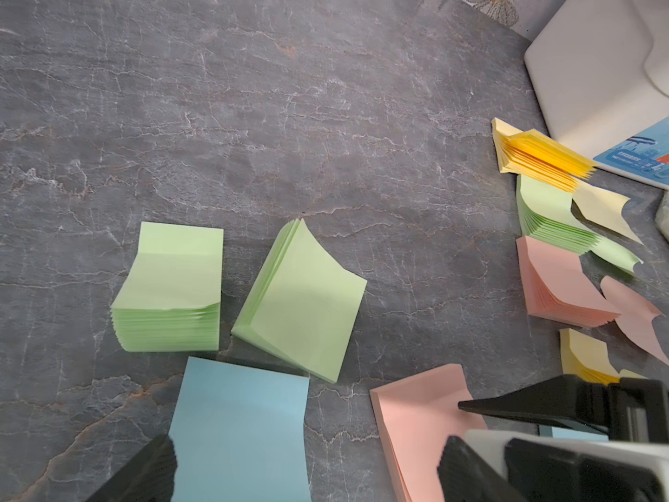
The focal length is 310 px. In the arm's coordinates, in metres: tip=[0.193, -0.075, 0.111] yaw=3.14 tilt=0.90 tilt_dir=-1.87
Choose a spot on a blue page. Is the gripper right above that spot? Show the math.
Blue page: pixel (238, 435)
Going straight down, the gripper lands at: (247, 433)
Error right in the picture: about -0.005 m
Error up in the picture: about 0.000 m
Picture right, in the arm's axes = (cos(yaw), sin(yaw)) = (cos(3.14), sin(3.14)) = (-1.000, 0.002)
Picture up, in the arm's axes = (-sin(yaw), cos(yaw)) = (-0.002, -1.000)
Move = error right * picture right + error up * picture up = -0.005 * (-1.000, 0.002) + 0.000 * (-0.002, -1.000) = (0.005, 0.000) m
Goal = tip + move = (0.193, -0.075) + (0.005, 0.000) = (0.198, -0.075) m
Length of the move = sqrt(0.005^2 + 0.000^2) = 0.005 m
Lined up (within 0.02 m)? 0.005 < 0.02, so yes
